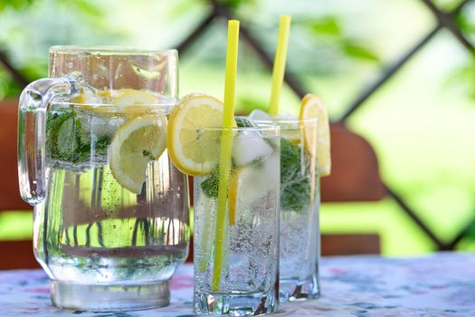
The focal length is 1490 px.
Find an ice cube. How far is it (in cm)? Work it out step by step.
Position in the image: (250, 148)
Endpoints: (232, 150), (270, 145)
Size in pixels = sqrt((270 - 232)^2 + (150 - 145)^2) = 38 px
True size: about 2.8 cm
Depth = focal length * true size / size in pixels = 1490 * 2.8 / 38 = 109.8 cm
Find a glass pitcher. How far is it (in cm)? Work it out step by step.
Position in the image: (103, 177)
Endpoints: (94, 48), (114, 309)
Size in pixels = sqrt((114 - 94)^2 + (309 - 48)^2) = 262 px
True size: about 20.3 cm
Depth = focal length * true size / size in pixels = 1490 * 20.3 / 262 = 115.4 cm
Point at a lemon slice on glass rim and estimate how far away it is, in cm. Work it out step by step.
Position in the image: (194, 134)
Endpoints: (190, 174), (200, 94)
Size in pixels = sqrt((200 - 190)^2 + (174 - 94)^2) = 81 px
True size: about 6.1 cm
Depth = focal length * true size / size in pixels = 1490 * 6.1 / 81 = 112.2 cm
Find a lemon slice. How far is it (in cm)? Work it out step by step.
Position in the image: (323, 131)
Endpoints: (309, 93), (326, 175)
Size in pixels = sqrt((326 - 309)^2 + (175 - 93)^2) = 84 px
True size: about 7.0 cm
Depth = focal length * true size / size in pixels = 1490 * 7.0 / 84 = 124.2 cm
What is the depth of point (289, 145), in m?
1.20
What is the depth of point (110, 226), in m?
1.14
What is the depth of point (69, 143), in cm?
115.2
